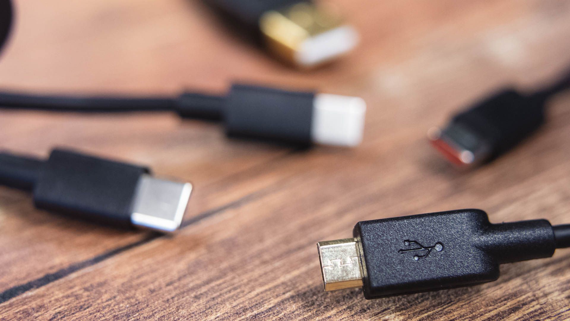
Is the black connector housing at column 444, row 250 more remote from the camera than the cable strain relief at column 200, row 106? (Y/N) N
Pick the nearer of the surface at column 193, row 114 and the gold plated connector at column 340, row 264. the gold plated connector at column 340, row 264
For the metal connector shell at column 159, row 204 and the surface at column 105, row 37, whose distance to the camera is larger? the surface at column 105, row 37
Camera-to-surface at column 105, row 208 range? 9.3 centimeters
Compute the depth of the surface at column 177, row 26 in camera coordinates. 13.2 centimeters
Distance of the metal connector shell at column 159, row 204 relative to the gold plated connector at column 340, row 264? 2.9 centimeters
